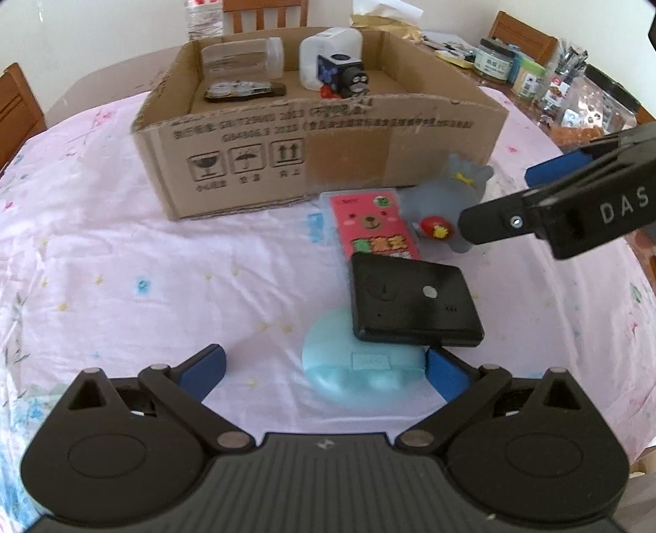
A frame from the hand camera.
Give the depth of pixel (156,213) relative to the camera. The distance between the lens and pixel (156,213) is 19.8 centimetres.
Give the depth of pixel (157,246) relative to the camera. The distance between the lens and pixel (157,246) is 18.3 centimetres.
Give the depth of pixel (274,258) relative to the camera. The distance between the lens and pixel (274,258) is 18.4 centimetres.
